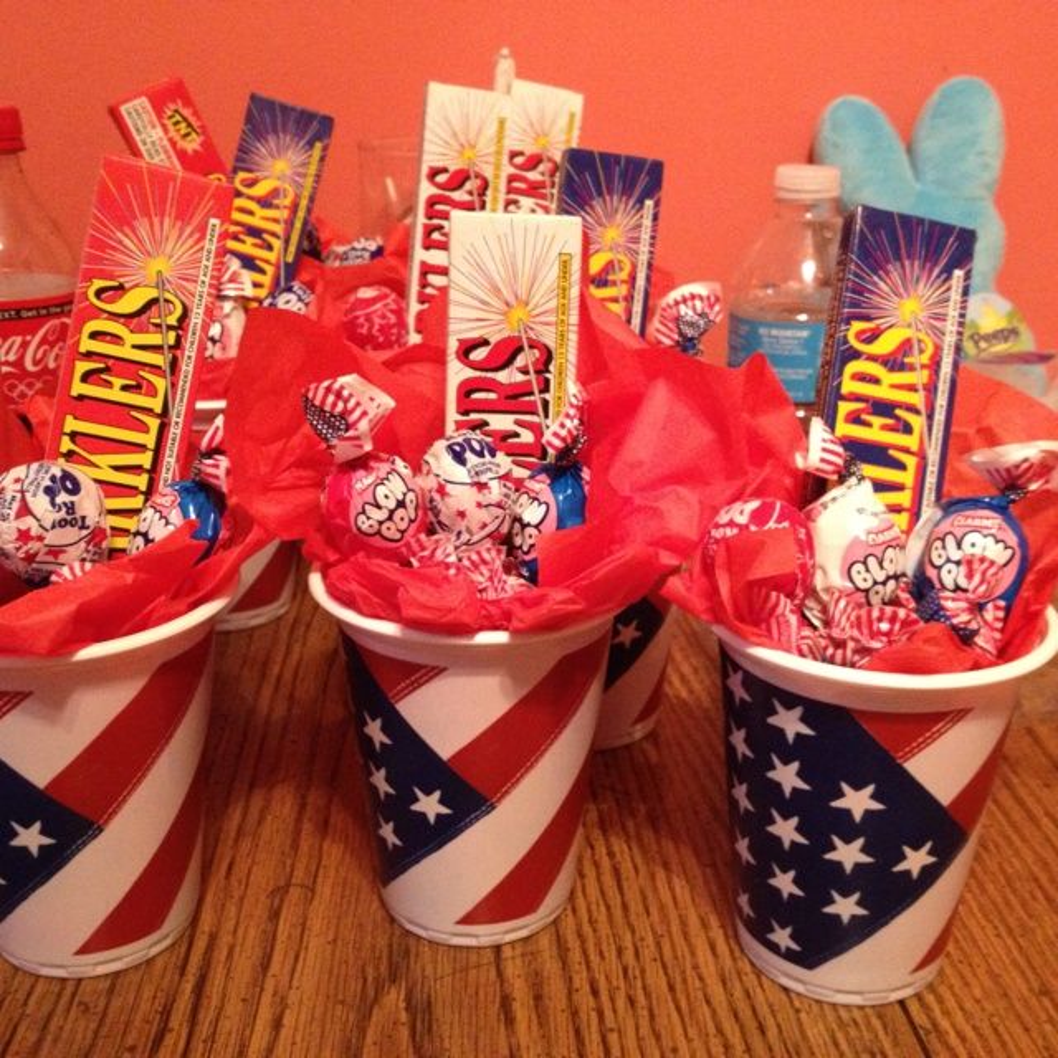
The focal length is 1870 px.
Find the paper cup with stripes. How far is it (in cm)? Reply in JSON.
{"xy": [475, 767], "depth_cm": 54.7}
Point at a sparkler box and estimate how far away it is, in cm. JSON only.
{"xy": [139, 331], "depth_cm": 59.1}
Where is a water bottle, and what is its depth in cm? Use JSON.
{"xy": [791, 281], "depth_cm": 87.7}
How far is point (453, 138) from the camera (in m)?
0.702
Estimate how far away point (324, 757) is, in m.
0.657
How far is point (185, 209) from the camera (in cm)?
58.7
